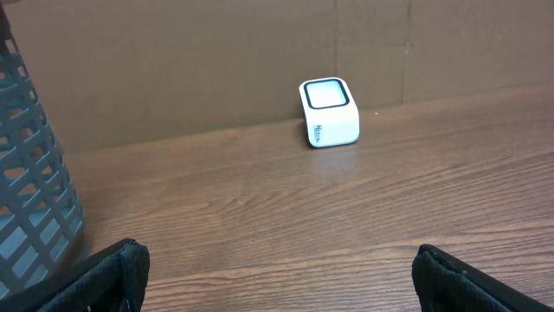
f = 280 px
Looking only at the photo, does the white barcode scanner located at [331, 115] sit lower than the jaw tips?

No

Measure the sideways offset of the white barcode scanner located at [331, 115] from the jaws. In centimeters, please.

Right: 8.9 centimeters

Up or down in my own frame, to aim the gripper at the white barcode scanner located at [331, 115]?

Down

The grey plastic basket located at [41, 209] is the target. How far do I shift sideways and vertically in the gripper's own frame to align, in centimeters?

Left: 22.4 centimeters and down: 8.8 centimeters

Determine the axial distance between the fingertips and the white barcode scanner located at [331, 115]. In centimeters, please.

38.2 centimeters

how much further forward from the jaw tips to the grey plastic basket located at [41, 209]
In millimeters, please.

143 millimeters

